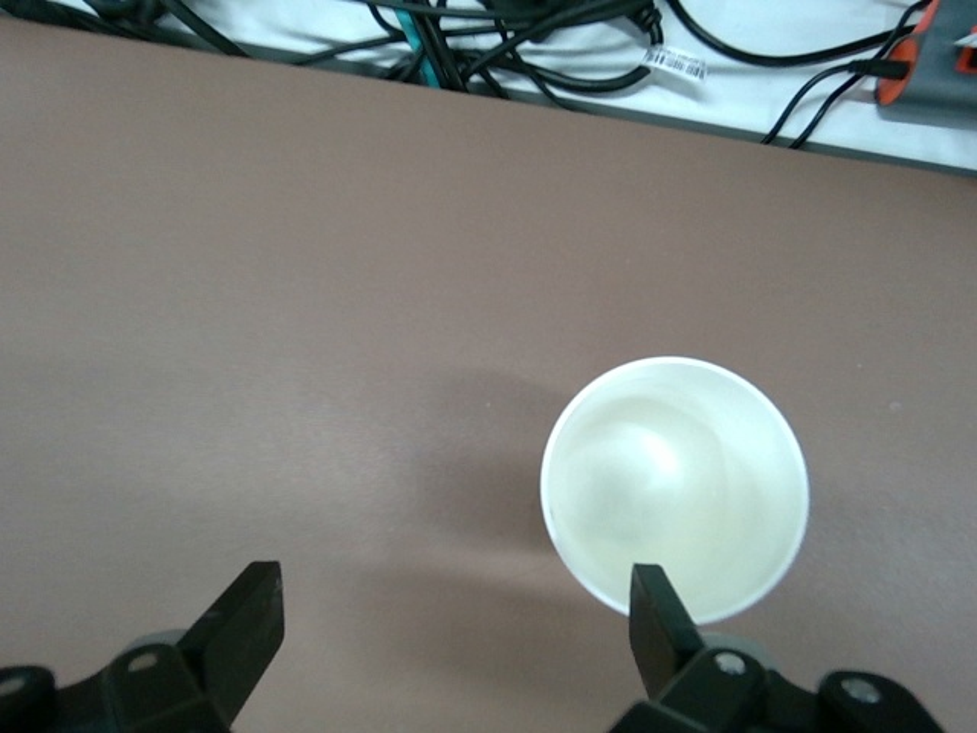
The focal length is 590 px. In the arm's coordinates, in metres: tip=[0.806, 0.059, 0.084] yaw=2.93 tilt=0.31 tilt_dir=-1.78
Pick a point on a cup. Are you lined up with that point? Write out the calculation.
Cup: at (673, 464)
Where the gripper would land: (470, 566)
Offset right in the image ~ 0.086 m
Offset up in the image ~ 0.039 m
Image right, in the arm's axes = (cos(yaw), sin(yaw)) = (cos(2.93), sin(2.93)) = (-0.978, 0.210)
Image up, in the arm's axes = (-sin(yaw), cos(yaw)) = (-0.210, -0.978)
Move = offset right * image right + offset up * image up = 0.086 * (-0.978, 0.210) + 0.039 * (-0.210, -0.978) = (-0.092, -0.020) m
Goal = tip + move = (0.806, 0.059) + (-0.092, -0.020) = (0.714, 0.039) m
Length of the move = sqrt((-0.092)**2 + (-0.020)**2) = 0.094 m
Lined up (within 0.02 m)? 0.094 >= 0.02, so no
